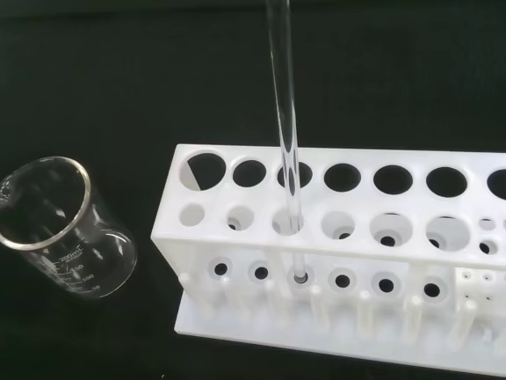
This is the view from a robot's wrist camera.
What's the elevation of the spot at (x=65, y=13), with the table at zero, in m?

0.000 metres

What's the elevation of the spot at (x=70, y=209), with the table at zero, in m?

0.052 metres

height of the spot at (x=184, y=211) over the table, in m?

0.085 metres

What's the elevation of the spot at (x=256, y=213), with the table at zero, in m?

0.088 metres

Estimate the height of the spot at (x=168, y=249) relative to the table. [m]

0.071 metres

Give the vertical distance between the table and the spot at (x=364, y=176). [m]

0.088 metres

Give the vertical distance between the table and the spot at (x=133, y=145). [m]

0.000 metres

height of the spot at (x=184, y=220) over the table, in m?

0.084 metres

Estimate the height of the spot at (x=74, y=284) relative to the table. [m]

0.031 metres

